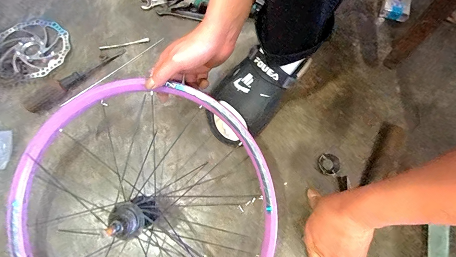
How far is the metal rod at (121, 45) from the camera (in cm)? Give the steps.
Edges: (99, 49), (150, 39)
True size parallel to the image plane ≈ 11.1 cm
Apparent size = √((150 - 99)² + (49 - 39)²) = 52 px
Focal length ≈ 260 px
Distance from the camera = focal length · true size / apparent size = 260 · 11.1 / 52 = 55.5 cm
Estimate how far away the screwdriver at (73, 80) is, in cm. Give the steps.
Edges: (33, 112), (123, 50)
True size parallel to the image plane ≈ 21.9 cm
Apparent size = √((123 - 33)² + (112 - 50)²) = 109 px
Distance from the camera = focal length · true size / apparent size = 260 · 21.9 / 109 = 52.2 cm
